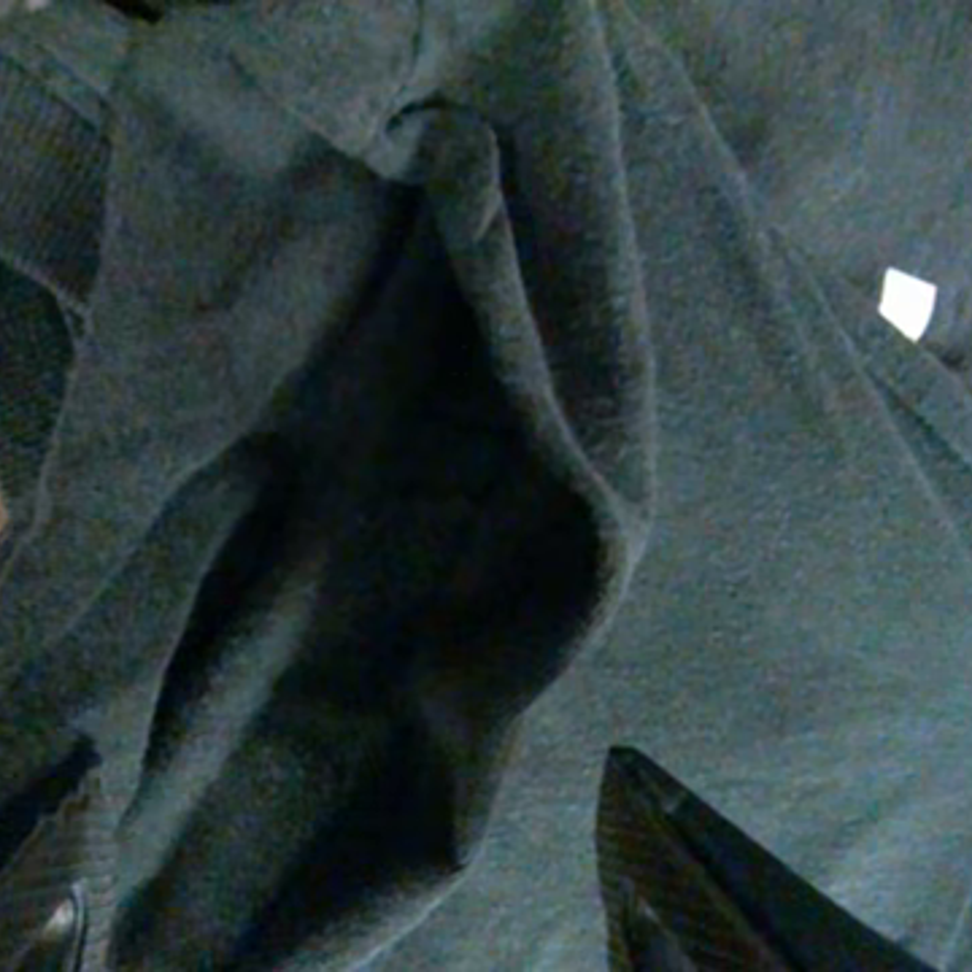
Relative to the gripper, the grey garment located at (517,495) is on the right.
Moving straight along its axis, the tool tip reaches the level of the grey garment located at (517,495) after 4.4 centimetres.
